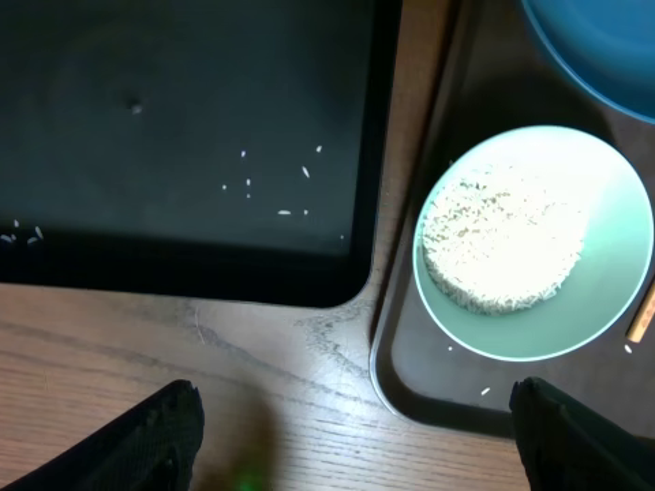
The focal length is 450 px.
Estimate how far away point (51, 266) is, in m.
0.255
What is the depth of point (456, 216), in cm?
24.6
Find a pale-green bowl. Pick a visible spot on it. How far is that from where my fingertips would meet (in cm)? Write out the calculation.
Where the fingertips would meet: pixel (348, 403), depth ≈ 9.5 cm
Pale-green bowl: pixel (530, 334), depth ≈ 24.6 cm
Ahead = object depth − fingertip depth = 24.6 − 9.5 = 15.1 cm
Right of the fingertips ≈ 10.0 cm
Down from the fingertips ≈ 1.6 cm
Straight-line distance = √(ahead² + right² + down²) = √(15.1² + 10.0² + 1.6²) = 18.2 cm
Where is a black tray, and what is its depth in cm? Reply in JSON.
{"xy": [96, 107], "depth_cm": 23.7}
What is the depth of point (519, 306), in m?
0.260
